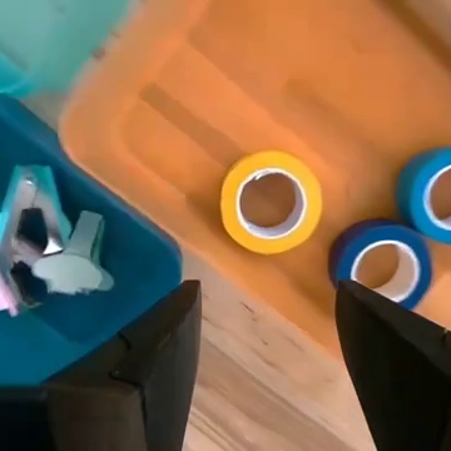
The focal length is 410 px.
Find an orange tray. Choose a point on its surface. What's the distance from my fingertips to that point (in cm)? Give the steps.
Where the fingertips would meet: at (274, 295), depth ≈ 10.9 cm
Orange tray: at (229, 79), depth ≈ 25.1 cm
Ahead = object depth - fingertip depth = 25.1 - 10.9 = 14.2 cm
Right of the fingertips ≈ -1.4 cm
Down from the fingertips ≈ -10.9 cm
Distance = sqrt(ahead^2 + right^2 + down^2) = sqrt(14.2^2 + (-1.4)^2 + (-10.9)^2) = 18.0 cm
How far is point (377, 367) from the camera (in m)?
0.081
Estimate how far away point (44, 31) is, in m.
0.243
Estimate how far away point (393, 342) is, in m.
0.074
